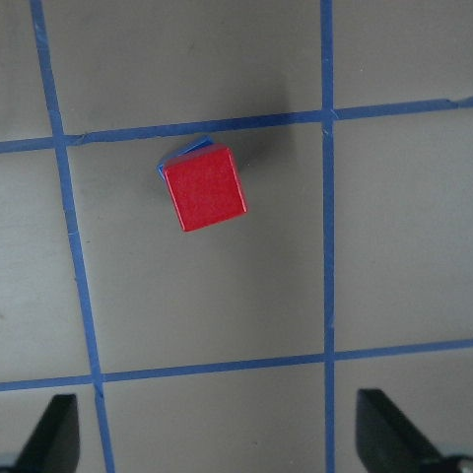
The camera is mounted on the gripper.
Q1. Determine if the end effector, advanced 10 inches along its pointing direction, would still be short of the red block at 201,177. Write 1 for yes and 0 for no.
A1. 0

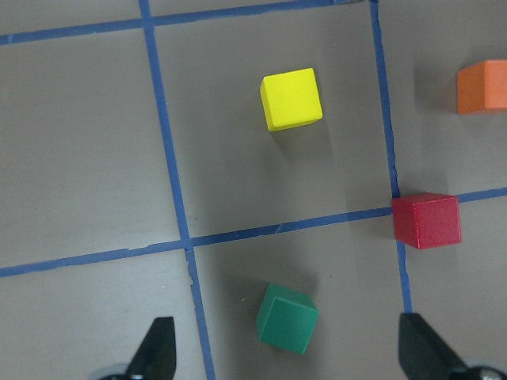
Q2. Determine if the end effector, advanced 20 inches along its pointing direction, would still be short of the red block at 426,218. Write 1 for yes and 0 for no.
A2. 0

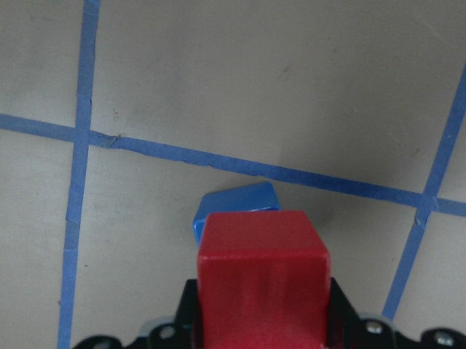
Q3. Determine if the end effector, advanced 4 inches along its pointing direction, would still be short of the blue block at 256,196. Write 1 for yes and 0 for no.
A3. 0

